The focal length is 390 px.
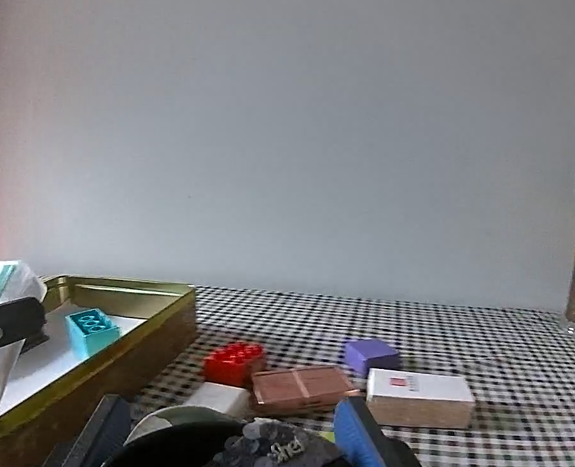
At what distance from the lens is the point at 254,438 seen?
0.273ft

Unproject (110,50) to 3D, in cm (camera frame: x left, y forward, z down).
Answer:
(28.9, 57.7, -33.3)

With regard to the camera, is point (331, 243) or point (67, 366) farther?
point (331, 243)

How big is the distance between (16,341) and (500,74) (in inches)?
24.54

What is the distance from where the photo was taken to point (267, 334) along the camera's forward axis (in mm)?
399

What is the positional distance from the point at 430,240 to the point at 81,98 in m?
0.615

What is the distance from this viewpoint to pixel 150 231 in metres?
0.601

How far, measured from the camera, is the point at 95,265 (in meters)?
0.629

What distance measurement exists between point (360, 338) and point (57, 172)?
1.942ft

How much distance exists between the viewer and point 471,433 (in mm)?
226

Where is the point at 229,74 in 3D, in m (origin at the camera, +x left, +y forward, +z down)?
(0.079, 0.548, -0.241)

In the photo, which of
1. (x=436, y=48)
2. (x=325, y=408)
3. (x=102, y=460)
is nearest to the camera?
(x=102, y=460)

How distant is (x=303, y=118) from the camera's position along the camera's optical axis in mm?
537

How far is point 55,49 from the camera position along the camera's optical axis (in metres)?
0.596

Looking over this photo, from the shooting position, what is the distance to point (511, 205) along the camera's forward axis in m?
0.498

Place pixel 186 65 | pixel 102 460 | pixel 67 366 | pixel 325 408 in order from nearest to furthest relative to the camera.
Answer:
pixel 102 460 → pixel 325 408 → pixel 67 366 → pixel 186 65

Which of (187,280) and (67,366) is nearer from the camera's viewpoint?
(67,366)

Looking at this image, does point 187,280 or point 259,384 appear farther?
point 187,280

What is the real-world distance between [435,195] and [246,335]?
32.3 cm

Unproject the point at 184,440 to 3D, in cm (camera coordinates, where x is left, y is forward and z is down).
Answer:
(2.3, 7.9, 4.8)

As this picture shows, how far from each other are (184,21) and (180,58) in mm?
66

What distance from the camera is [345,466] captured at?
0.084 metres

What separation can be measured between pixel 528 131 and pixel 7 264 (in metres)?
0.614
